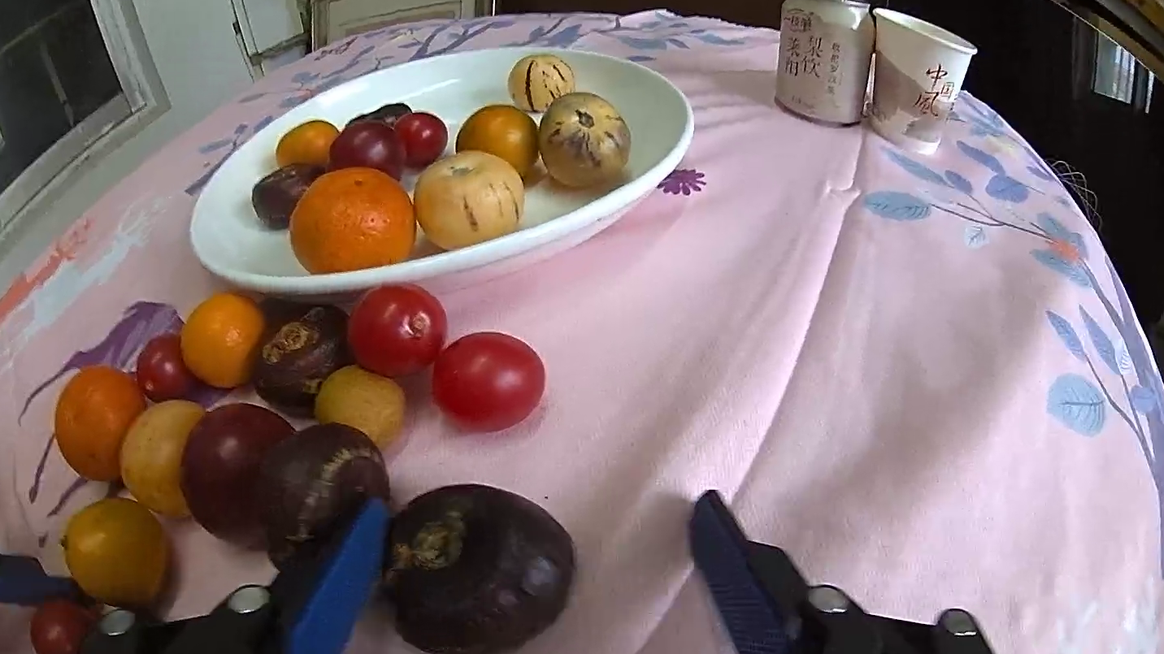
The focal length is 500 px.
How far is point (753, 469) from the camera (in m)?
0.13
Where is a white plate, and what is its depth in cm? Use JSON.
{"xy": [246, 253], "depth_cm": 20.3}
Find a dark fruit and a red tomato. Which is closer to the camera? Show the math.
Dark fruit: pixel (481, 565), depth: about 9.8 cm
Red tomato: pixel (490, 378), depth: about 13.2 cm
Depths: 9.8 < 13.2
Closer to the camera: dark fruit
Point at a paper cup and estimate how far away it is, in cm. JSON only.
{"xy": [914, 62], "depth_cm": 18.9}
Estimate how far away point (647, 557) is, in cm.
11.4
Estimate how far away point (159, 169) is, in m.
0.36
